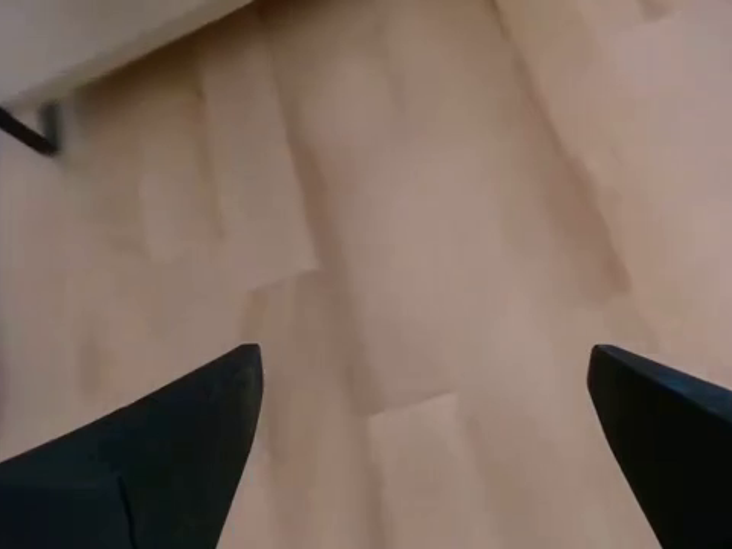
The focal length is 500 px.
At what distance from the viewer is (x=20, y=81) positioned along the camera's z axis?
0.930 feet

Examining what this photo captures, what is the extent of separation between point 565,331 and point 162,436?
0.633 ft

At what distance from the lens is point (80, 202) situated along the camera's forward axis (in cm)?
30.4

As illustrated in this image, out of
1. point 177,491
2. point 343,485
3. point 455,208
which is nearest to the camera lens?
point 177,491

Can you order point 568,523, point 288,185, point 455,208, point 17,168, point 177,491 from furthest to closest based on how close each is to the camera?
1. point 17,168
2. point 288,185
3. point 455,208
4. point 568,523
5. point 177,491

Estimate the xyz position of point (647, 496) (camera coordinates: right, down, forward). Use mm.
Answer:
(51, 40, 86)

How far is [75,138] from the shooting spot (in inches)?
12.66

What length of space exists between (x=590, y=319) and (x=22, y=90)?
1.061 ft

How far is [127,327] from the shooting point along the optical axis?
0.888 feet

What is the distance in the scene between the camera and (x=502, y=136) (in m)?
0.258

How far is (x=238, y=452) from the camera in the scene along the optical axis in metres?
0.093

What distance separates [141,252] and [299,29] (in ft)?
0.545

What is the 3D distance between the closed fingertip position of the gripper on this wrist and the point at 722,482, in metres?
0.055

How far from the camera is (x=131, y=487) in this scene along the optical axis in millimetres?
62

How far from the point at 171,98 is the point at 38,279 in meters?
0.134

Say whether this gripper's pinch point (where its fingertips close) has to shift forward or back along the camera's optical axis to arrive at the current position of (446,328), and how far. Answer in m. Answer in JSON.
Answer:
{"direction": "forward", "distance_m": 0.124}

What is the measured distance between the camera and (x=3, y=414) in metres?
0.270

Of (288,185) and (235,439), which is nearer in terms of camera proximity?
(235,439)

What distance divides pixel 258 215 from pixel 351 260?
6.1cm

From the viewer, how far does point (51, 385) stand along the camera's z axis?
270mm

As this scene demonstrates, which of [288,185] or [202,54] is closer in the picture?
[288,185]

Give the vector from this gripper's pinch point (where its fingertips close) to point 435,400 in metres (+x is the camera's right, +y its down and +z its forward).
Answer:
(0.017, 0.038, 0.115)

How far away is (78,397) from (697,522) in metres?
0.278

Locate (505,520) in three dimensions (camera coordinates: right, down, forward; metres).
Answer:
(0.058, 0.103, 0.203)

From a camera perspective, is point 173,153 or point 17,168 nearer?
point 173,153

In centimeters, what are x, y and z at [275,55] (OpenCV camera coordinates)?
(-5.5, -13.5, 30.8)

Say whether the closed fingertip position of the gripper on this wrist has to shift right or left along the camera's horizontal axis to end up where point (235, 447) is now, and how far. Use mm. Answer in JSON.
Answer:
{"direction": "left", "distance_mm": 39}
